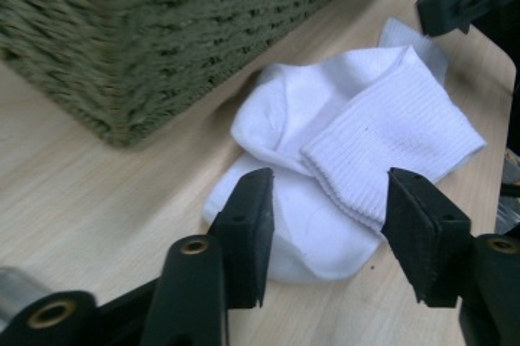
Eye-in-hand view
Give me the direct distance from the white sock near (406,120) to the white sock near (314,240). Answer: 3.8in
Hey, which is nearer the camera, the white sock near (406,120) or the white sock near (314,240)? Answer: The white sock near (314,240)
